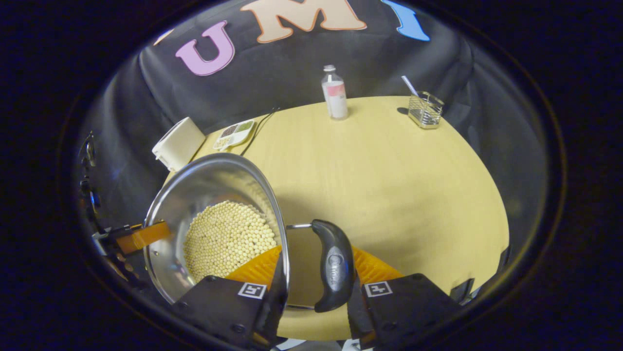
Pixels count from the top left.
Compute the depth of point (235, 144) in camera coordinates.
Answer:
448mm
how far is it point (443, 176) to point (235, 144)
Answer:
586mm
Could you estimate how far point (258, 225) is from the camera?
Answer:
185mm
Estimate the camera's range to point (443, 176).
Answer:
254mm
